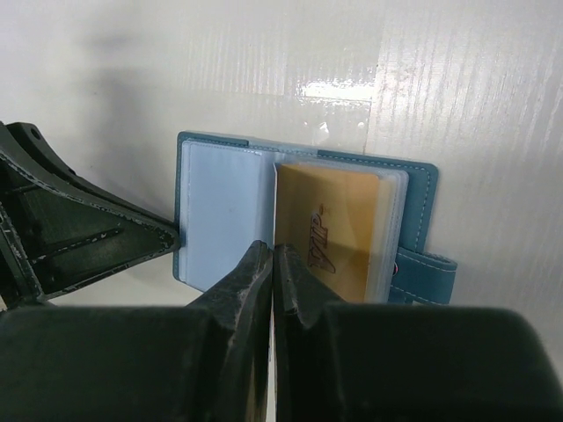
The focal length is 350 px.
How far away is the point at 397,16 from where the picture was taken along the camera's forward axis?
152mm

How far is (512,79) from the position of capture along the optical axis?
135mm

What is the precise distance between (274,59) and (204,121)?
59 millimetres

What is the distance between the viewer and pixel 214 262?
0.712 ft

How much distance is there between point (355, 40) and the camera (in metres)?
0.163

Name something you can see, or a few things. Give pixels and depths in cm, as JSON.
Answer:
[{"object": "tan-orange card", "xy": [334, 229], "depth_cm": 17.0}]

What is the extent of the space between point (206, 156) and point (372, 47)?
109mm

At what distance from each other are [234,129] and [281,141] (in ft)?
0.106

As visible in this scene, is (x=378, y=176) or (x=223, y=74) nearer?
(x=378, y=176)

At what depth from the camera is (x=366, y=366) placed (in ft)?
0.098

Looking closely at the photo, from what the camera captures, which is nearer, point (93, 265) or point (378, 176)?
point (378, 176)

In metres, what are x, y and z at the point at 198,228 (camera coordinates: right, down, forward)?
(-0.052, 0.013, 0.220)

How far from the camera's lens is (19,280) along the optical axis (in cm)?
18.1

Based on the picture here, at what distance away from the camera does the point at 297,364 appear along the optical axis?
0.170 ft

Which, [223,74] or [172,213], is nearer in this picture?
[223,74]

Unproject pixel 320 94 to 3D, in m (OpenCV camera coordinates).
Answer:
(0.021, -0.058, 0.175)

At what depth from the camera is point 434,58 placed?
148 millimetres
